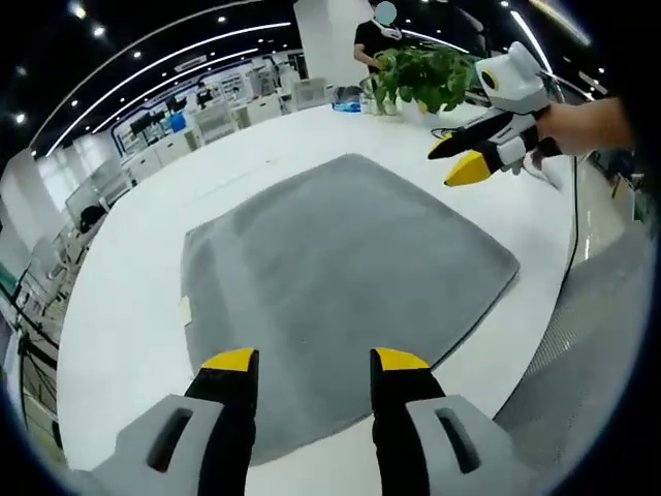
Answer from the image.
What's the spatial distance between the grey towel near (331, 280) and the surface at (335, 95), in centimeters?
Roughly 97.2 cm

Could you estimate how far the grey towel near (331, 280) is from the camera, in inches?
Roughly 9.2 in

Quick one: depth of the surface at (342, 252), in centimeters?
Roughly 25.8 cm

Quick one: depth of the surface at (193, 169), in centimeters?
Roughly 60.2 cm

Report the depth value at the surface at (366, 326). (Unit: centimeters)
Roughly 19.3 cm

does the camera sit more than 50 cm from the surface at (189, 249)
No

